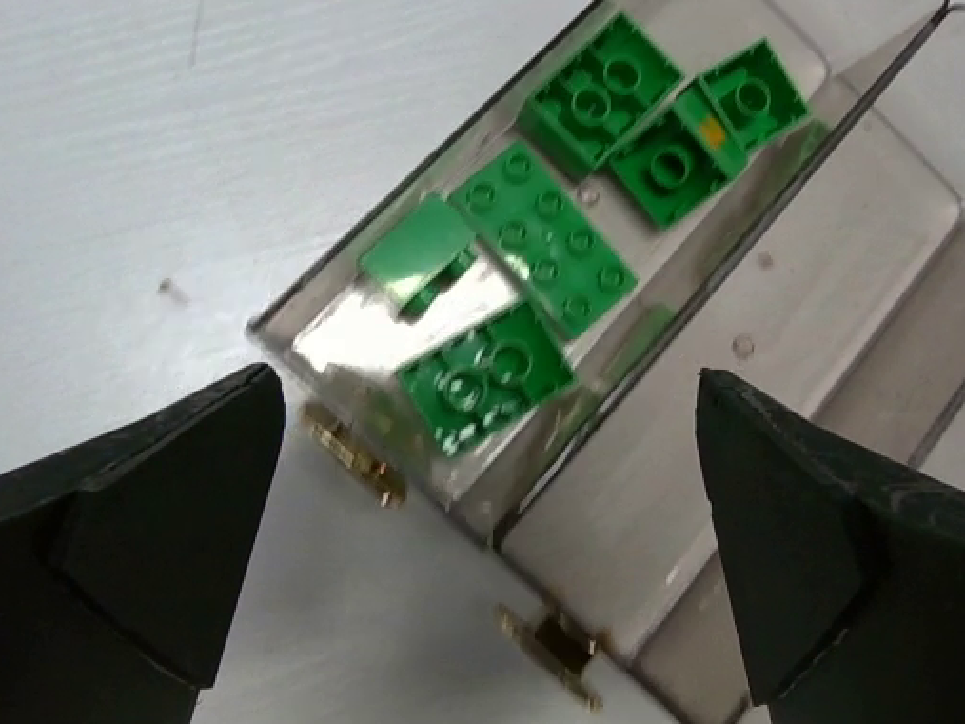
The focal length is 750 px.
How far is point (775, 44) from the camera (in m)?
0.29
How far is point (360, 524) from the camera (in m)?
0.24
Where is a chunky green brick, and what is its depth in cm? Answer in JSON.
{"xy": [589, 107], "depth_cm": 25.0}
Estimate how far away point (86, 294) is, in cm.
22.8
